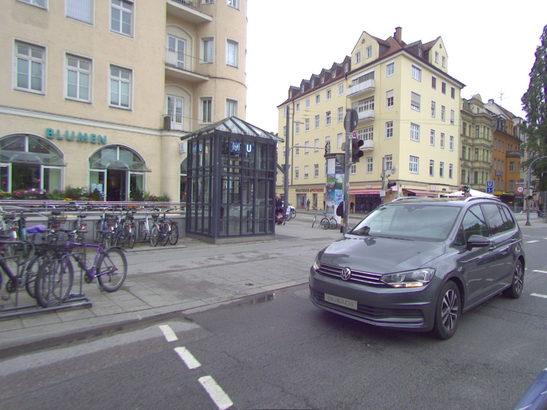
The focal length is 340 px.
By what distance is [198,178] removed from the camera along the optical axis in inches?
464

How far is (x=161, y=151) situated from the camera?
66.0ft

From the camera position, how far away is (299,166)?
54.7 meters

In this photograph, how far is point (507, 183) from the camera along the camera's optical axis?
197 ft

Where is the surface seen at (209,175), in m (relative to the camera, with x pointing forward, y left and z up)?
(11.00, 2.05, 0.92)

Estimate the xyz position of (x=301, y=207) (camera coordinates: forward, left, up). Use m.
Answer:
(54.50, -4.44, -0.32)

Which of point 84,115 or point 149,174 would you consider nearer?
point 84,115

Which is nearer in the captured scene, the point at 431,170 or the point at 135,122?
the point at 135,122

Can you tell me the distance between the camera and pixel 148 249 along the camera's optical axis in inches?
365

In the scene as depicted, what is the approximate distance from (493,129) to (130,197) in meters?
53.7

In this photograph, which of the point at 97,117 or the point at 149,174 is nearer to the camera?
the point at 97,117

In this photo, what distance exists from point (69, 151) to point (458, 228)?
60.0 feet

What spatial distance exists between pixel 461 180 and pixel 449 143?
6065 mm

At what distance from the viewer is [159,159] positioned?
2006 centimetres

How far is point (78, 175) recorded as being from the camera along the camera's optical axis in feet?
57.3

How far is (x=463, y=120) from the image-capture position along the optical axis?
4716 centimetres

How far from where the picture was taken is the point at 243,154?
13739mm

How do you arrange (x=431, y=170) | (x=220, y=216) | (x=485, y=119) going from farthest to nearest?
(x=485, y=119) > (x=431, y=170) > (x=220, y=216)

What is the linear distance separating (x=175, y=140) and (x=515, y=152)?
63405 millimetres

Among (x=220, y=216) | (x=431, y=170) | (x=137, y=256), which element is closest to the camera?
(x=137, y=256)

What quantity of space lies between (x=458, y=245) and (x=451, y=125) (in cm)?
4714

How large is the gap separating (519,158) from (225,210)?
220 ft

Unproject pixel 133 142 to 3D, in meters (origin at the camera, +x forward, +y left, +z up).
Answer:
(19.10, 7.80, 3.36)
